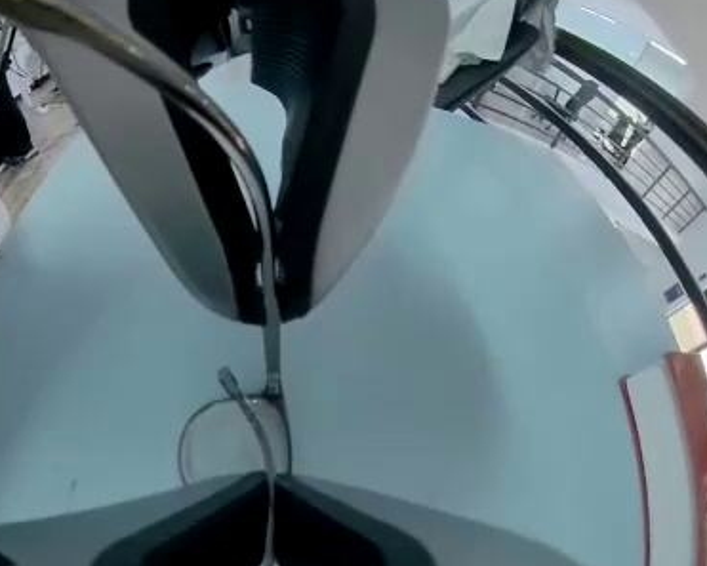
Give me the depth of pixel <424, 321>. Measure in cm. The depth is 19.5cm.
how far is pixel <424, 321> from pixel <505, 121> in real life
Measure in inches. approx 157.0in
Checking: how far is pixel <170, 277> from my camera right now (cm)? Pixel <170, 277> sits about 15.7cm away.
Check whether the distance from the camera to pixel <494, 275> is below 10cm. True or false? false
